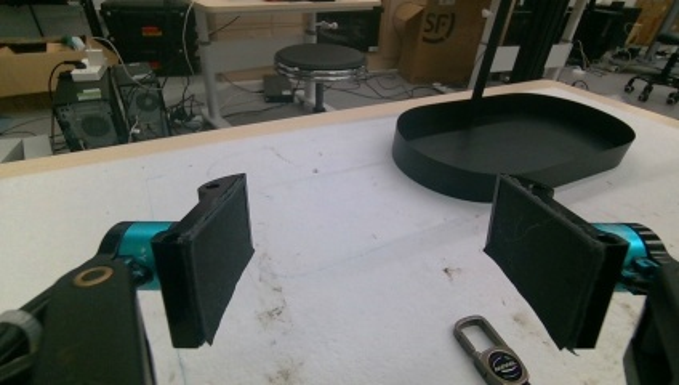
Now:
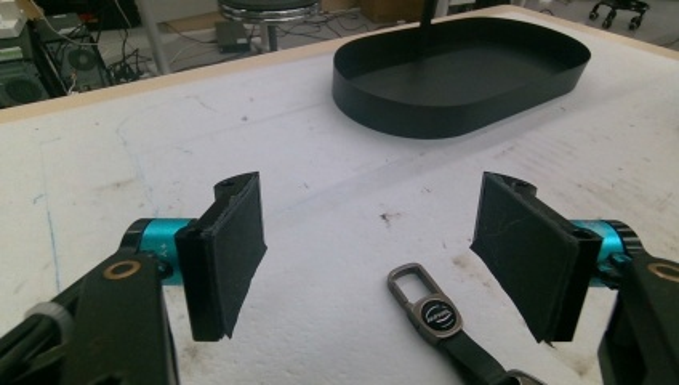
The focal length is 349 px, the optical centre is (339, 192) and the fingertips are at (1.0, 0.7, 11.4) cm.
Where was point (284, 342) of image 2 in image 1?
[363, 375]
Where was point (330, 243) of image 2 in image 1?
[399, 290]
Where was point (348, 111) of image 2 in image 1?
[407, 171]
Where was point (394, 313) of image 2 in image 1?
[462, 360]
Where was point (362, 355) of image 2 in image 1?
out of view
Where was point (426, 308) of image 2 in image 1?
[493, 358]
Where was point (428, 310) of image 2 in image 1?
[495, 360]
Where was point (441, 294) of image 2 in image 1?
[505, 346]
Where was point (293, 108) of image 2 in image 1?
[358, 164]
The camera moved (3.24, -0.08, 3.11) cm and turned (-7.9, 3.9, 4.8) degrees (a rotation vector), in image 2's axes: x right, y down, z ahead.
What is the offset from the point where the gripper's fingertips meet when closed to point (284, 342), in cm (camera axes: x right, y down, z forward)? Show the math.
Same point in image 1: (363, 375)
Lens distortion: small
Corrected for the turn = (363, 375) rotated by (7.9, -3.9, -4.8) degrees = (351, 315)
Shift in x = 351 - 284 = 67 px
Pixels from centre = 351 - 339 = 12 px
Depth = (focal length · move right - pixels from centre · move ahead) / shift = (349 · 3.24 - 12 · 3.11) / 67 = (1130.76 - 37.32) / 67 = 1093.44 / 67 = 16.3 cm
Right of the camera = (x - centre x) · depth / focal length = (284 - 339) · 16.3 / 349 = -2.6 cm
Down from the camera = (y - centre y) · depth / focal length = (342 - 192) · 16.3 / 349 = 7.0 cm
Offset = (right, down, depth) - fingertips = (-2.6, 7.0, 16.3) - (1.0, 0.7, 11.4) = (-3.6, 6.3, 4.9) cm
Would closing now pinch that exact spot? no
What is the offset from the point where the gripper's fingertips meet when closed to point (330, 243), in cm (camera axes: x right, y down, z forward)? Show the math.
Same point in image 1: (399, 290)
Lens distortion: small
Corrected for the turn = (399, 290) rotated by (7.9, -3.9, -4.8) degrees = (379, 235)
Shift in x = 379 - 330 = 49 px
Pixels from centre = 379 - 339 = 40 px
Depth = (focal length · move right - pixels from centre · move ahead) / shift = (349 · 3.24 - 40 · 3.11) / 49 = (1130.76 - 124.4) / 49 = 1006.36 / 49 = 20.5 cm
Right of the camera = (x - centre x) · depth / focal length = (330 - 339) · 20.5 / 349 = -0.5 cm
Down from the camera = (y - centre y) · depth / focal length = (243 - 192) · 20.5 / 349 = 3.0 cm
Offset = (right, down, depth) - fingertips = (-0.5, 3.0, 20.5) - (1.0, 0.7, 11.4) = (-1.5, 2.3, 9.1) cm
Would closing now pinch that exact spot? no
